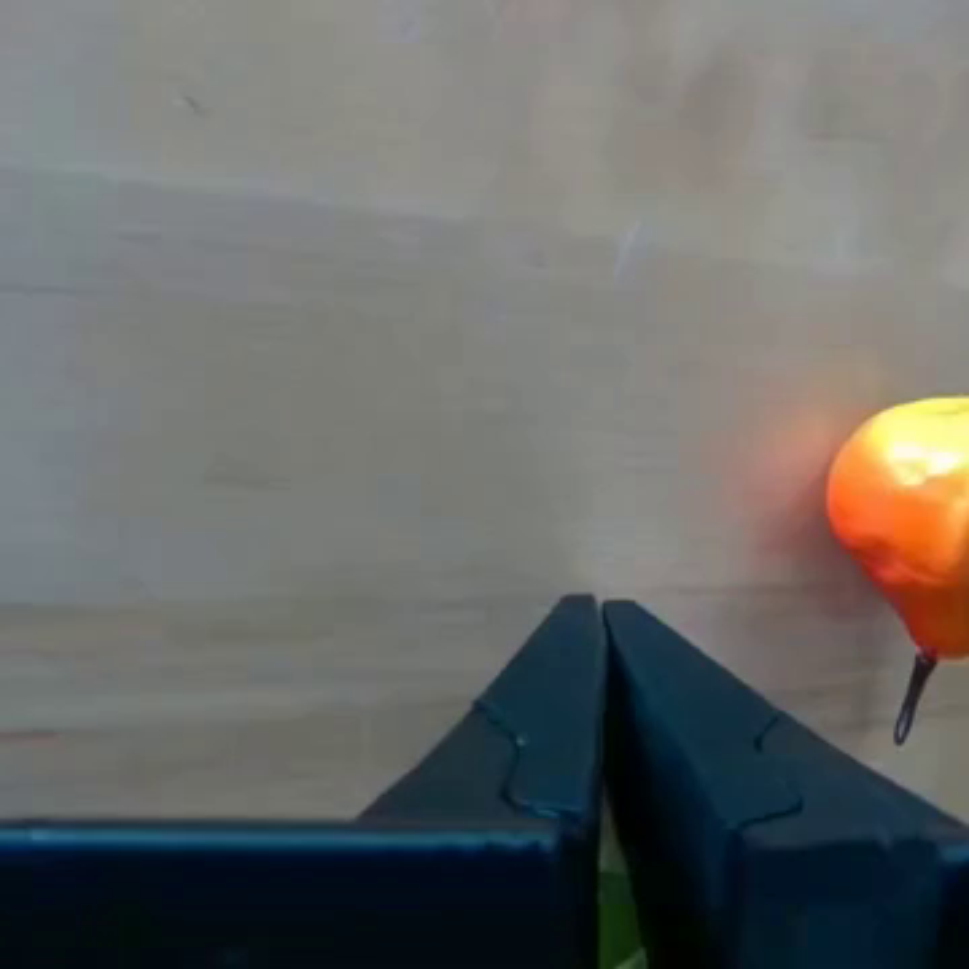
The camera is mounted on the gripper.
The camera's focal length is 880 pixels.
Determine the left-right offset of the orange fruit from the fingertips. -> right by 1.8 inches
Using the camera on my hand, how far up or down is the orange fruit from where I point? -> up by 0.6 inches
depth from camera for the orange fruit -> ~4.2 inches
